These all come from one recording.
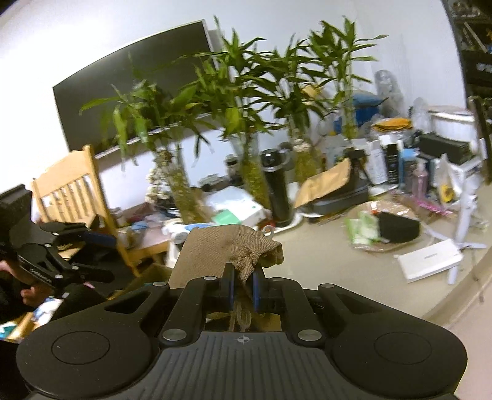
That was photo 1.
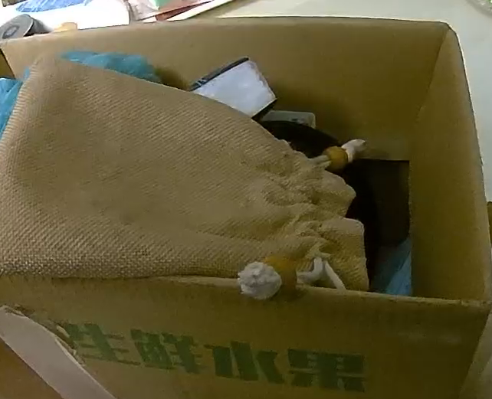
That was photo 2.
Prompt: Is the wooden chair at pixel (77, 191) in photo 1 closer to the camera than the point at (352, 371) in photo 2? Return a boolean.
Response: False

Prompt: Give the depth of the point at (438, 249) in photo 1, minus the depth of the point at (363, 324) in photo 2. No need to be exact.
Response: 220 mm

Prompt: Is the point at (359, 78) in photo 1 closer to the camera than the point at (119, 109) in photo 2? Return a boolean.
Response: False

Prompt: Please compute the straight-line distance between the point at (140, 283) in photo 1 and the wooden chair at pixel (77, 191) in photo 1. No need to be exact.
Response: 659 mm

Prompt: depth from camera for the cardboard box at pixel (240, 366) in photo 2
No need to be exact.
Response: 177 mm

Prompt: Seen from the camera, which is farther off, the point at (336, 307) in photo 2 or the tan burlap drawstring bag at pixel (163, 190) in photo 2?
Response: The tan burlap drawstring bag at pixel (163, 190) in photo 2

